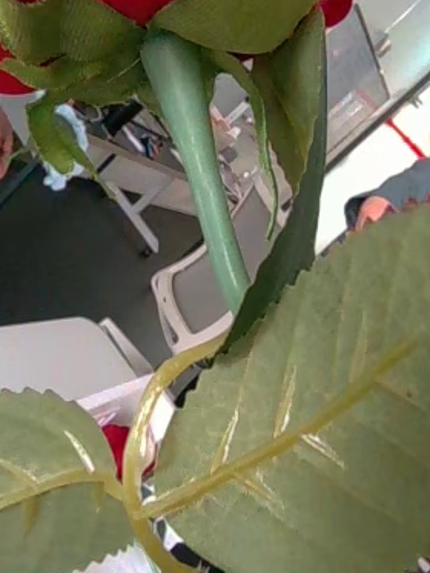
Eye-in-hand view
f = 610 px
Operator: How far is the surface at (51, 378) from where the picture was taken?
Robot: 85.5 cm
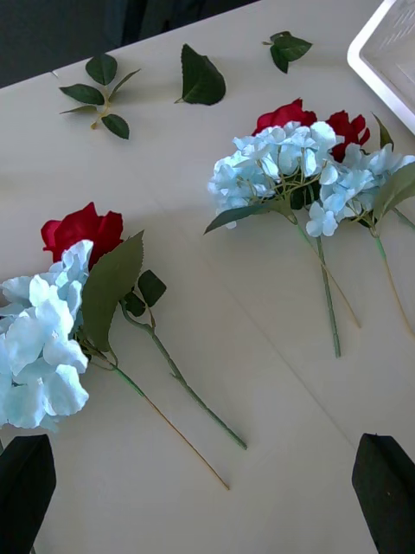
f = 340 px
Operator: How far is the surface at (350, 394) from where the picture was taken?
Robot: 41.5 cm
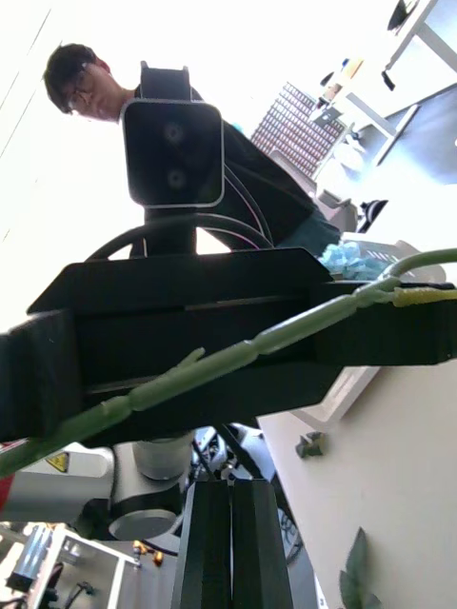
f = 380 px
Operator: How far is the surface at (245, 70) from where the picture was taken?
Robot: 392.1 cm
